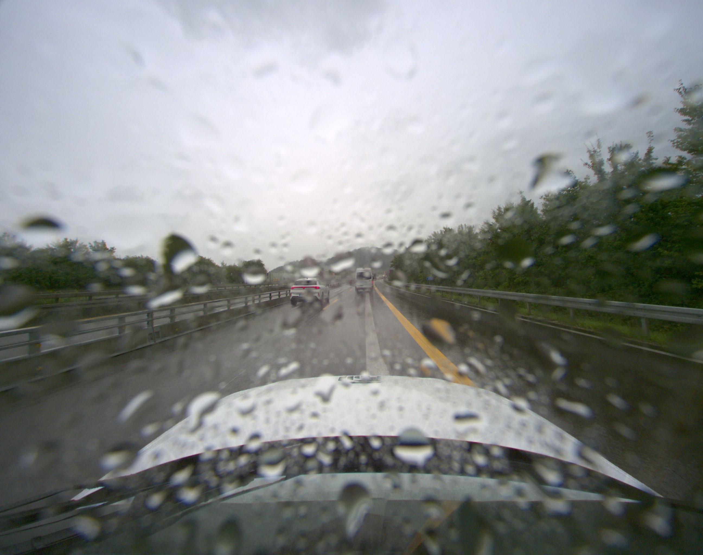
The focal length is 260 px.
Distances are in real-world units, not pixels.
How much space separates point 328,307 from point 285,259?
3.45 metres

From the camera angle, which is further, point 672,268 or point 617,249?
point 617,249

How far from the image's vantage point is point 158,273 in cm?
4768

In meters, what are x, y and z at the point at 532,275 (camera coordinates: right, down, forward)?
(10.47, -0.01, 15.64)

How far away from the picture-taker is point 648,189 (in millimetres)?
9829

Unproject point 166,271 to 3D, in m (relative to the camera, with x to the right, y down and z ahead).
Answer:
(-35.31, -0.74, 48.93)

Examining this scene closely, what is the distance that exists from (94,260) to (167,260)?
1417 cm

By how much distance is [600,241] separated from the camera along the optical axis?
11.3 m

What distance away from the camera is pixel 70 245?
34699 mm

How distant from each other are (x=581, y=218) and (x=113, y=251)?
55.5 m

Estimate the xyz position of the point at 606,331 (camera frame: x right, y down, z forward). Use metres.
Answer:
(6.69, 1.46, 7.04)

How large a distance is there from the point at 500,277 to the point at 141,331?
64.2ft

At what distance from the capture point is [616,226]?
1069 centimetres

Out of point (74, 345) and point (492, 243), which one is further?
point (492, 243)

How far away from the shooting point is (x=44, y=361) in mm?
4267

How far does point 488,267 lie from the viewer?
946 inches

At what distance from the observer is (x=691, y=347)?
531 centimetres

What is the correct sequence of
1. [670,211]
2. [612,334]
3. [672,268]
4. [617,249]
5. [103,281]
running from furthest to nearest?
[103,281] → [617,249] → [672,268] → [670,211] → [612,334]

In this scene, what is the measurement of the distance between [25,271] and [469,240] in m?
48.2

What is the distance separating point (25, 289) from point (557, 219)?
49.8 m

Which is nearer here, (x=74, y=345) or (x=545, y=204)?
(x=74, y=345)

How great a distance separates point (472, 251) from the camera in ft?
79.6

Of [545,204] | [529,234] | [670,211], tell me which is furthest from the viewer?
[529,234]
